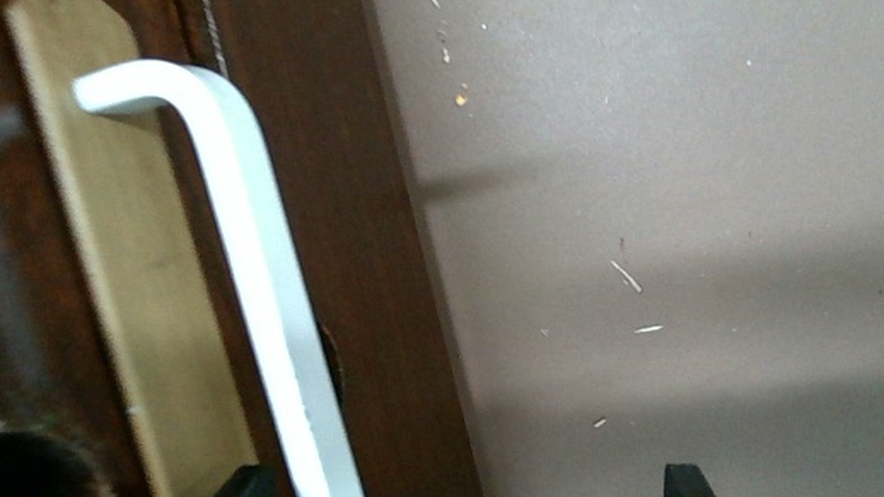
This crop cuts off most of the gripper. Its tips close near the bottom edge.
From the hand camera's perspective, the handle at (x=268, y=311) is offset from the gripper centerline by 4.8 cm up.
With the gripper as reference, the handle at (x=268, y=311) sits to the left.
